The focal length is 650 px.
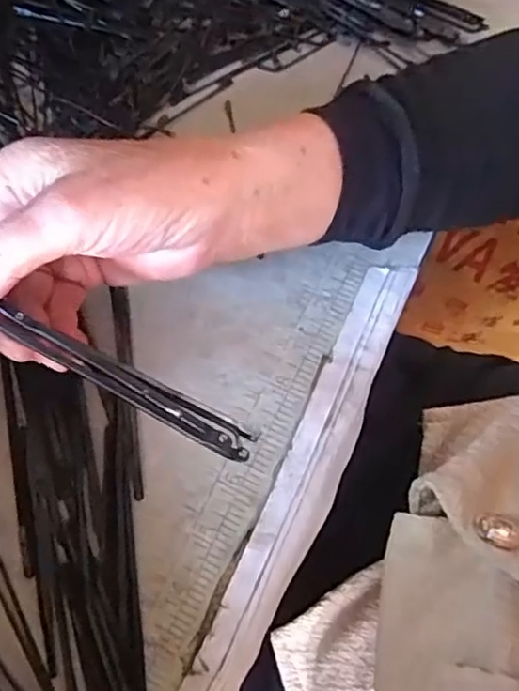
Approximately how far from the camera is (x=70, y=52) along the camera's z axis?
13.25 inches

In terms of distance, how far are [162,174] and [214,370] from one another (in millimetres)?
98

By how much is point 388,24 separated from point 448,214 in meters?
0.132

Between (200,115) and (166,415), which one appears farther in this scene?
(200,115)

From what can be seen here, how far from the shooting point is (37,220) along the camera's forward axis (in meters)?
0.211

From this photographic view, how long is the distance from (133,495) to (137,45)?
9.34 inches

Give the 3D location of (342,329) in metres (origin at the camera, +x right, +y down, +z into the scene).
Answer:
(0.035, -0.007, 0.313)

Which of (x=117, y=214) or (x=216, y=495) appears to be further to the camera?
(x=216, y=495)

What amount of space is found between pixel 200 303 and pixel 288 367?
5.0cm

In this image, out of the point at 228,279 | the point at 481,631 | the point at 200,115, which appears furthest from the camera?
the point at 200,115

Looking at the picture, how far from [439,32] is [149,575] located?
32.6cm

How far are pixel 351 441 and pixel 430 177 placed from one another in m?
0.120

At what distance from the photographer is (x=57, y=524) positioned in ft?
0.834

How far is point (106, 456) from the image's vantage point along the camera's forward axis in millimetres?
268

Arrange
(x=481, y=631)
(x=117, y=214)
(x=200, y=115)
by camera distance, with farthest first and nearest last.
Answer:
(x=200, y=115)
(x=481, y=631)
(x=117, y=214)

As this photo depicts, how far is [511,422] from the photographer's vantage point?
29.5cm

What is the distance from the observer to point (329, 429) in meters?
0.292

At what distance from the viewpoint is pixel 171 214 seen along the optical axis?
0.228 metres

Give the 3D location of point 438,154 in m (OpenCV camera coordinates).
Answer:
(0.072, -0.081, 0.301)

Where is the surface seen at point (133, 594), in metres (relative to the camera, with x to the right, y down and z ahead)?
(-0.052, 0.102, 0.253)

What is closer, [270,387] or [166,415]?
[166,415]

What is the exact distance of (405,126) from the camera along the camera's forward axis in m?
0.279

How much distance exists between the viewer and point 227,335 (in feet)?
0.992
